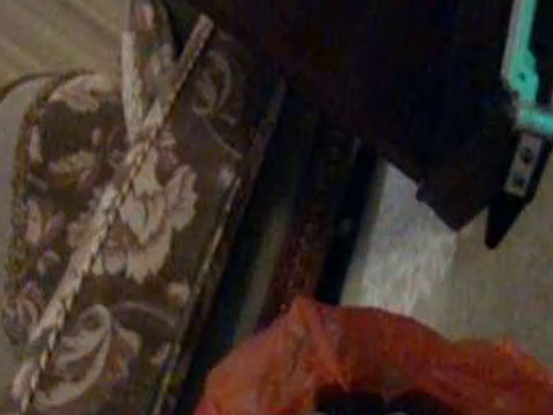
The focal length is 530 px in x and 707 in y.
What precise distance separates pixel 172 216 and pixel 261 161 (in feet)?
0.661

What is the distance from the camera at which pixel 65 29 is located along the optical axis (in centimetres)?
284.2

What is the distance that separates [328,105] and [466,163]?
191 millimetres

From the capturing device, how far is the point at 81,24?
2.888 meters

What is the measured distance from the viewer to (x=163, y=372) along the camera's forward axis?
779 millimetres

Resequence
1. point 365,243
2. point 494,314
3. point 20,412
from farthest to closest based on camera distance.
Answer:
point 365,243 > point 20,412 > point 494,314

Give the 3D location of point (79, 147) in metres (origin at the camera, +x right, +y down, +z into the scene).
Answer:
(-0.599, -0.136, 1.672)

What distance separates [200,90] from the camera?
1019mm

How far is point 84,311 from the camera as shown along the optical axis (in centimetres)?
79.6

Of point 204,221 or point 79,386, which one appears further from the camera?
point 204,221

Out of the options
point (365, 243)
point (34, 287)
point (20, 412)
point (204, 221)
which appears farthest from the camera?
point (34, 287)

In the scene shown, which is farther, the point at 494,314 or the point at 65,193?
the point at 65,193

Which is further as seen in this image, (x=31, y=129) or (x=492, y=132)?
(x=31, y=129)

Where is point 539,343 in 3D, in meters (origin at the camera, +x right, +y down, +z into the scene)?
(0.261, 0.101, 0.493)

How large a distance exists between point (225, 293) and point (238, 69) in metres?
0.335

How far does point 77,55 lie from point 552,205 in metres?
2.659

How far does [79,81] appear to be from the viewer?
5.947 feet

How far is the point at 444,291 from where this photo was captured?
2.320 feet

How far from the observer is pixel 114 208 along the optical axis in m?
0.887

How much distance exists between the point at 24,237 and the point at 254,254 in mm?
858

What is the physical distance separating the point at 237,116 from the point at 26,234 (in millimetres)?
863

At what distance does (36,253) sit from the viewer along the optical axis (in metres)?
1.508

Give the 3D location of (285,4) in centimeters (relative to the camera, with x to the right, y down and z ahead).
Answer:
(1.3, -19.8, 69.3)
